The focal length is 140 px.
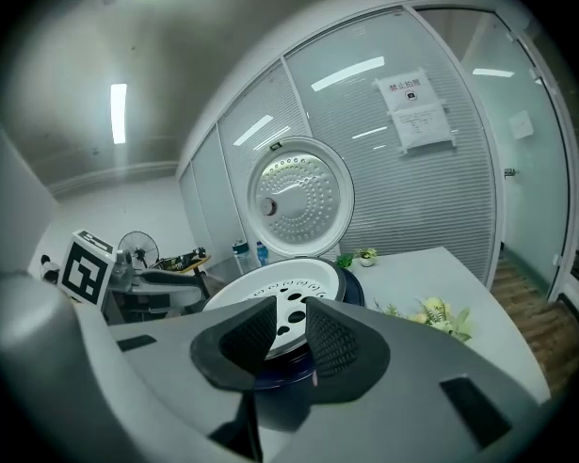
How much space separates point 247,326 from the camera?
0.233 ft

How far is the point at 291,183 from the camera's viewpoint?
0.999ft

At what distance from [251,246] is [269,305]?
5.301 ft

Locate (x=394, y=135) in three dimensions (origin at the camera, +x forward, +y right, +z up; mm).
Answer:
(601, 602, 541)

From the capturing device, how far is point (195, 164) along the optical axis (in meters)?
2.001

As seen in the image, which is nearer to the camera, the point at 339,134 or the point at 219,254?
the point at 339,134

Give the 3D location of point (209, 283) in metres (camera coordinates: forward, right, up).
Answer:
(2.810, -1.766, -1.164)

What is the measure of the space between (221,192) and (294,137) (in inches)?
68.53

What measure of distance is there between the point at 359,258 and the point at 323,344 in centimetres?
66.5

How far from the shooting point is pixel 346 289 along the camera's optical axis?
18.5cm

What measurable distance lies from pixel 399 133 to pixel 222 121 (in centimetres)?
179.9

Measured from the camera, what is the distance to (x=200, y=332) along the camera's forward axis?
51mm

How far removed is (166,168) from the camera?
95.84 inches

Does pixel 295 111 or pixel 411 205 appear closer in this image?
pixel 411 205

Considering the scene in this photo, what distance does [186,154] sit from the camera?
208.0cm

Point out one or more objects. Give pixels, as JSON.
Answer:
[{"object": "tray", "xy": [265, 291]}]

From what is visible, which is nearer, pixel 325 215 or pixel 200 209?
pixel 325 215

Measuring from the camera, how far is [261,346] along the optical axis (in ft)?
0.273
